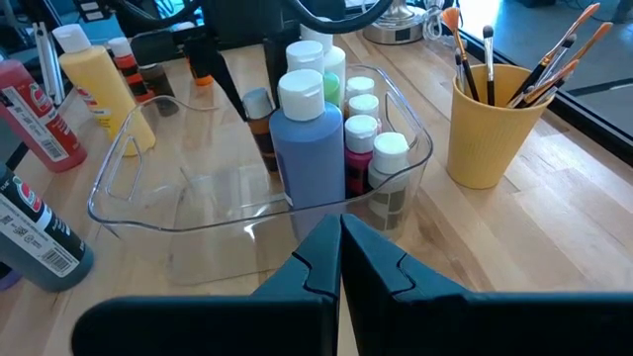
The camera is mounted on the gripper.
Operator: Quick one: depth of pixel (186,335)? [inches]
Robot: 1.4 inches, roughly.
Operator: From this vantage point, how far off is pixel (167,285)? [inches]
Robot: Pixel (167,285) sits about 11.5 inches away.
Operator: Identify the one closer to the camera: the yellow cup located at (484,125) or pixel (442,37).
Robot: Closer: the yellow cup located at (484,125)
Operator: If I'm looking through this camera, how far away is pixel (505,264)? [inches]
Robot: Its depth is about 10.8 inches.
